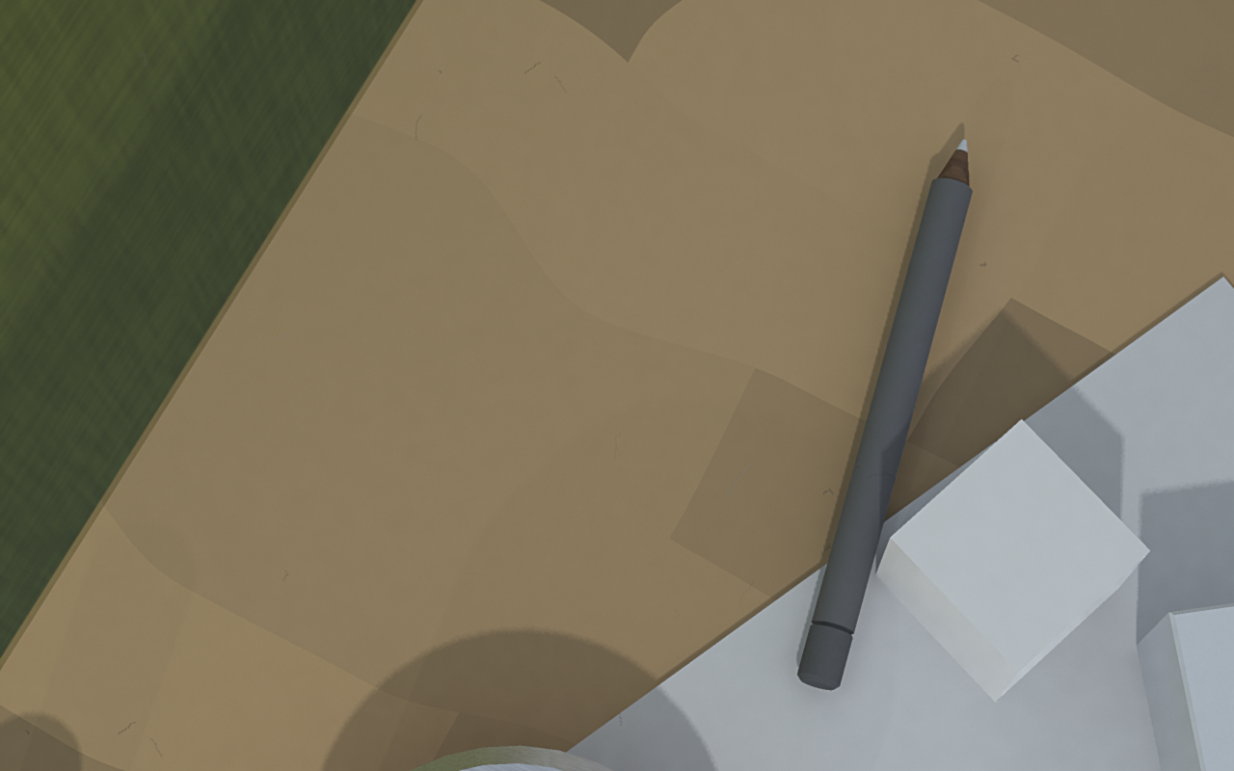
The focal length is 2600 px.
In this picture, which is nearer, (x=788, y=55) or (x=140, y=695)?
(x=140, y=695)

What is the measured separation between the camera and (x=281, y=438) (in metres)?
0.556

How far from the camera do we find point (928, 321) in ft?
1.805

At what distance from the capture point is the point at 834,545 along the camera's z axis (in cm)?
53.9

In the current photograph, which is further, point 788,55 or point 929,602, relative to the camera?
point 788,55

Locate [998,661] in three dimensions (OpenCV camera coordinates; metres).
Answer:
(0.075, 0.054, 0.509)

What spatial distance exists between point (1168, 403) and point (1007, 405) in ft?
0.111

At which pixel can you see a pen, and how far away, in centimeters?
(887, 427), 54.3 centimeters

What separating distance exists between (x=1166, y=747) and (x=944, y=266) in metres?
0.111

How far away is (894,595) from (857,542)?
1.5 centimetres

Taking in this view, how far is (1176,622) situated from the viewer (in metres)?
0.503

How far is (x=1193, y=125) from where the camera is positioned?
1.879ft

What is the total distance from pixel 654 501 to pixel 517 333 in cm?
4.8

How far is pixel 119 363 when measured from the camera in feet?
3.376

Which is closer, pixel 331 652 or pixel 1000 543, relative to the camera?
pixel 1000 543

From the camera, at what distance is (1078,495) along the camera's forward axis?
0.511 meters

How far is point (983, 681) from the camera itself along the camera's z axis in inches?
20.92

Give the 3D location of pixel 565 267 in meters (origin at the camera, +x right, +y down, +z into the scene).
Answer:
(-0.011, -0.026, 0.566)
